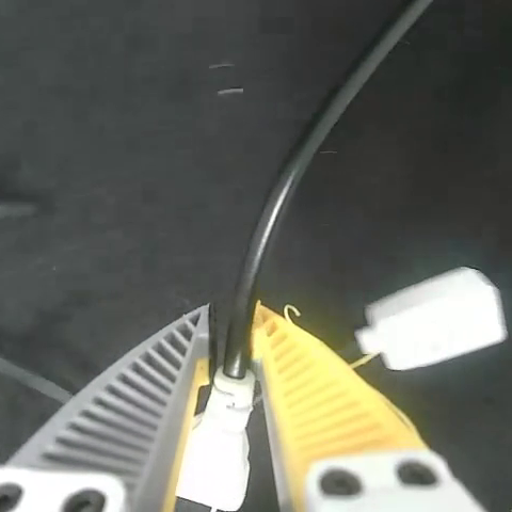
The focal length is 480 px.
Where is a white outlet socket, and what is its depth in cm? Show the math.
Location: (436, 318)
Edges: (358, 344), (501, 298)
Size in pixels = √((501 − 358)² + (344 − 298)²) = 150 px
Real size ≈ 6.6 cm
Distance from the camera = focal length × real size / size in pixels = 480 × 6.6 / 150 = 21.1 cm
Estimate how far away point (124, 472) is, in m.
0.077
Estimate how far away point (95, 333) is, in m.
0.213
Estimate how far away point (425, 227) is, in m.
0.204
